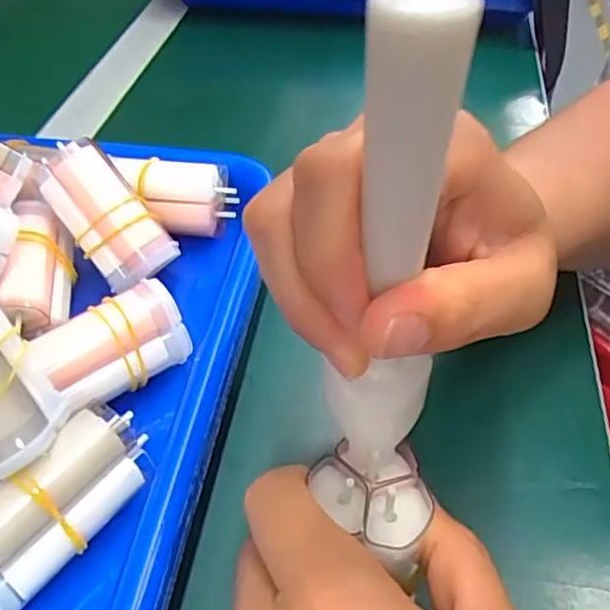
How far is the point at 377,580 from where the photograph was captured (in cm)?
14.0

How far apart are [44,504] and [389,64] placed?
0.158 m

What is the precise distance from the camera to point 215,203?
297 mm

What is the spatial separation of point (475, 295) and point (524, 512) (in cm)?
14.1

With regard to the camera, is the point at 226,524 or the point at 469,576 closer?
the point at 469,576

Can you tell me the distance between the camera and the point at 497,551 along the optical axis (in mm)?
256

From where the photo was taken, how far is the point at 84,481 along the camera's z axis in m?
0.196

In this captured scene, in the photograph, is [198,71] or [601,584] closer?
[601,584]

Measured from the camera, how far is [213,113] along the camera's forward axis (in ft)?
1.851

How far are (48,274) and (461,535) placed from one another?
0.597 ft

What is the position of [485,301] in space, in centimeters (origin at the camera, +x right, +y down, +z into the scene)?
(4.3, -0.1, 15.5)

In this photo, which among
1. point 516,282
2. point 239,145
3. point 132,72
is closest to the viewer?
point 516,282

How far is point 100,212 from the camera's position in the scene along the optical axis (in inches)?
10.10

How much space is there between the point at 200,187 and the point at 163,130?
0.290m

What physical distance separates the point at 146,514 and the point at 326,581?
96 millimetres

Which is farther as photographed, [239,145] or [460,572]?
[239,145]

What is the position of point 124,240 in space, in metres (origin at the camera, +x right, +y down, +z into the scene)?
(-0.076, -0.027, 0.260)

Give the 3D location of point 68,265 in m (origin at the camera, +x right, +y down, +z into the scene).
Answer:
(-0.103, -0.017, 0.268)

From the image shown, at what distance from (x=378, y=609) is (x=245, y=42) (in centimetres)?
49.8

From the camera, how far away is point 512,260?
16.9 centimetres

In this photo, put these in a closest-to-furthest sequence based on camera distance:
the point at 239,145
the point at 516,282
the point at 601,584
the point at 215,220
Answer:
the point at 516,282 → the point at 601,584 → the point at 215,220 → the point at 239,145

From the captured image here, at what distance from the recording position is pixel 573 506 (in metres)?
0.256

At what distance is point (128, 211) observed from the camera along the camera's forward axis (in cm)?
26.0
